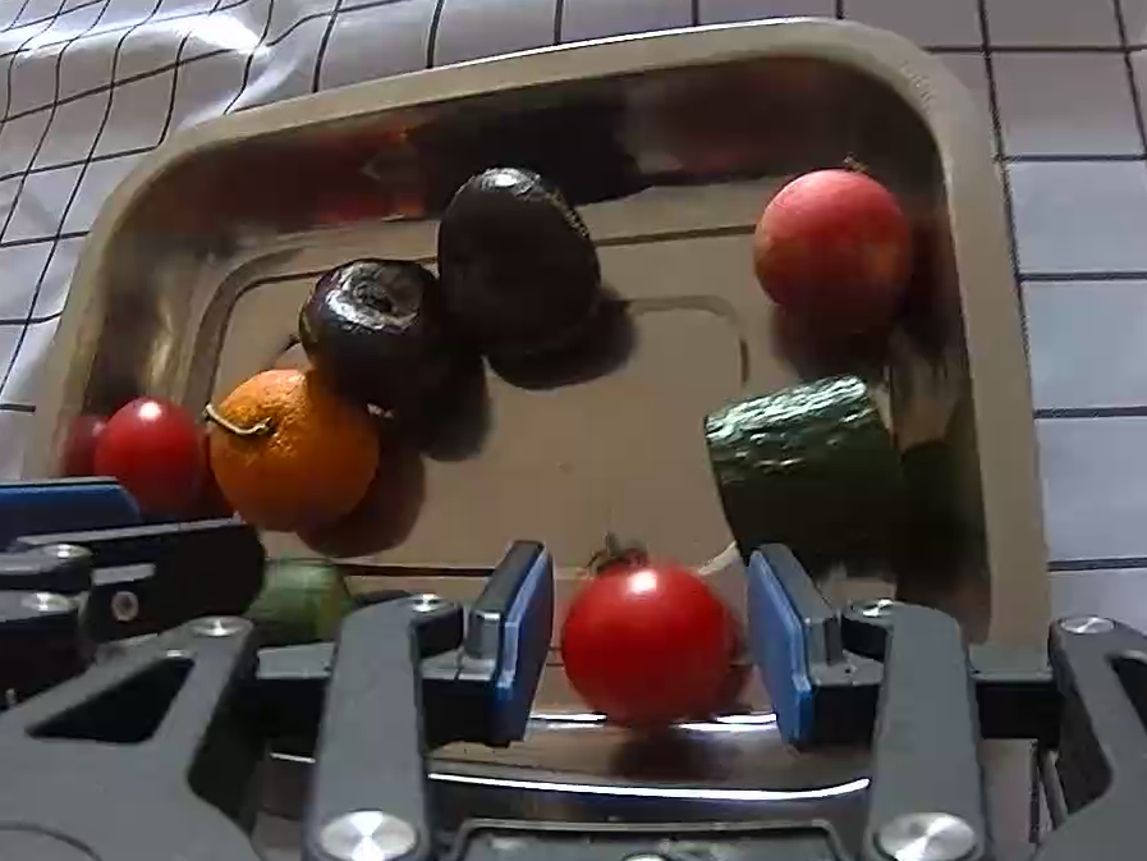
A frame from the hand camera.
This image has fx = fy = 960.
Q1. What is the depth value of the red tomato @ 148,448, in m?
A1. 0.221 meters.

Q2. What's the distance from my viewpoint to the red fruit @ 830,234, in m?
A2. 0.197 meters.

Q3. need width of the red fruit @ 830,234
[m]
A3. 0.034 meters.

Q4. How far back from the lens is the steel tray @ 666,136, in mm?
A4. 236 millimeters.

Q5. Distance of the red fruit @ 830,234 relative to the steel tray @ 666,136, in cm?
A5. 5.9 centimeters.

